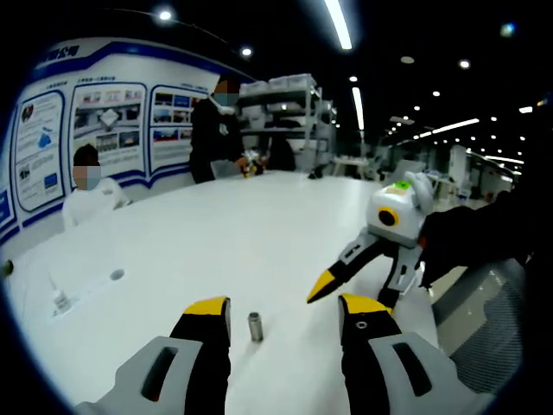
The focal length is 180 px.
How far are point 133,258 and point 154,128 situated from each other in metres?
1.975

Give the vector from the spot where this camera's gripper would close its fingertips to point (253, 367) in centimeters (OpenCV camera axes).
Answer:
(-3.6, 12.7, 4.3)

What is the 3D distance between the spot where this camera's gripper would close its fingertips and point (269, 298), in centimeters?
18.4

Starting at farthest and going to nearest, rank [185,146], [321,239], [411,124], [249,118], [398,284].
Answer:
[411,124] > [249,118] > [185,146] > [321,239] > [398,284]

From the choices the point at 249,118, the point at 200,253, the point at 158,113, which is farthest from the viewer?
the point at 249,118

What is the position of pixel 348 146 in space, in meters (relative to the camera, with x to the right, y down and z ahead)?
(2.091, -2.022, 5.140)

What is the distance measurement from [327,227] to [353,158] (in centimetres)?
524.6

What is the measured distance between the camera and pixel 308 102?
189.6cm

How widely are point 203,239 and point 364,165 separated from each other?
17.559 ft

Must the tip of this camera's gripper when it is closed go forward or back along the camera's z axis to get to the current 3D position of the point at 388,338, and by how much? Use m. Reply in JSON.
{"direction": "back", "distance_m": 0.063}

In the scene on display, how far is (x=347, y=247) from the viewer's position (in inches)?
9.11

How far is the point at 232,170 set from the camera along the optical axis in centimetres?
144.8

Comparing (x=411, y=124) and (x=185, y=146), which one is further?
(x=411, y=124)

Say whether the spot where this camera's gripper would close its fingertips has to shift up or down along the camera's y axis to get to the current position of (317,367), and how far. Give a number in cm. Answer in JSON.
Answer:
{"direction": "down", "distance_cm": 13.0}

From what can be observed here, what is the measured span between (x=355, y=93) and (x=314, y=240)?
476.1 cm

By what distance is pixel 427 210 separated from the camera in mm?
162

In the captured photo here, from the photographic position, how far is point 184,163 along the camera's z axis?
2.122 meters

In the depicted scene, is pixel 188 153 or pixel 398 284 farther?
pixel 188 153

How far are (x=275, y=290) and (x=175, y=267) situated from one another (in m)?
0.215

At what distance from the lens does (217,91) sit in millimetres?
1140

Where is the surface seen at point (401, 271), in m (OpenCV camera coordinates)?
(0.140, 0.070, 0.172)

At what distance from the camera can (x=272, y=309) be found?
0.255 m

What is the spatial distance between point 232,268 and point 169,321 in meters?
0.170

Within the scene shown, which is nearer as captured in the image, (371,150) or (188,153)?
(188,153)

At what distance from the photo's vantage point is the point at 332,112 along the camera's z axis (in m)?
2.974

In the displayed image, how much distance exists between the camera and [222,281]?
311mm

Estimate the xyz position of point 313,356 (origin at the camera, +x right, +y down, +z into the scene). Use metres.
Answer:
(0.041, 0.182, 0.176)
